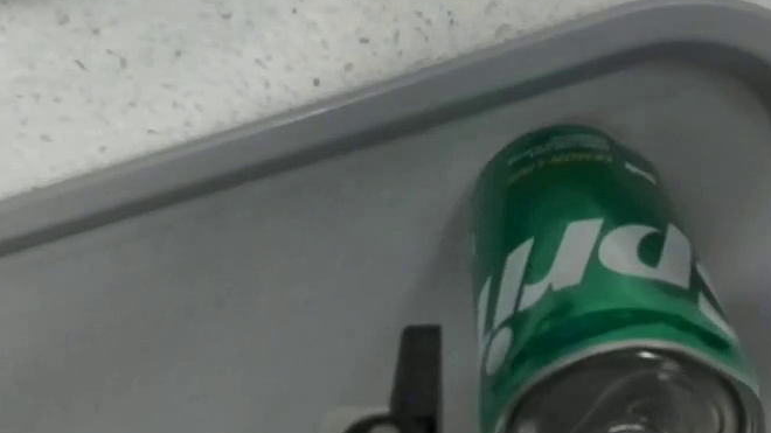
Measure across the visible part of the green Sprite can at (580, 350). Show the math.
Actual size ≈ 5.2 cm
Edges: (480, 396), (712, 290)
Apparent size = √((712 - 480)² + (396 - 290)²) = 255 px
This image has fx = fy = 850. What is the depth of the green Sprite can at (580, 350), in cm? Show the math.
Distance from the camera = focal length × actual size / apparent size = 850 × 5.2 / 255 = 17.3 cm
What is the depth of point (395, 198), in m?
0.255
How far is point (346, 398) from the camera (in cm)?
29.3
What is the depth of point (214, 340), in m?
0.281
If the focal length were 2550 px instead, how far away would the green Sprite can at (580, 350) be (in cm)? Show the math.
Distance from the camera = focal length × actual size / apparent size = 2550 × 5.2 / 255 = 52.0 cm
